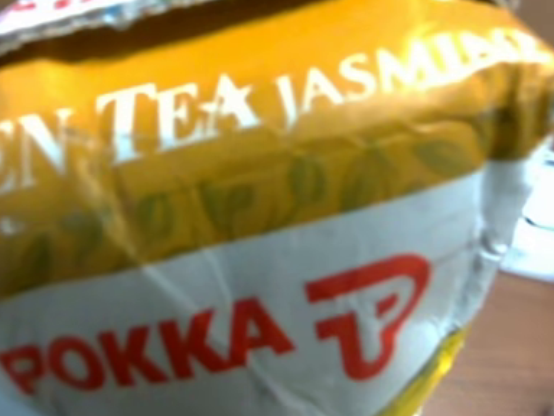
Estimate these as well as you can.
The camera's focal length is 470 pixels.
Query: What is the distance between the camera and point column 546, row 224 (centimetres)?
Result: 49.9 centimetres
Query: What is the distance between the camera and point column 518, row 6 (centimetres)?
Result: 46.2 centimetres
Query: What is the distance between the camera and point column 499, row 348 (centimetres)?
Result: 48.6 centimetres
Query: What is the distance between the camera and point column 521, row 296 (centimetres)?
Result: 52.6 centimetres
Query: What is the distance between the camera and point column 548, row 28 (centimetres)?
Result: 47.3 centimetres
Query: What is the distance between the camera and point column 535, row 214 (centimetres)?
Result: 50.1 centimetres
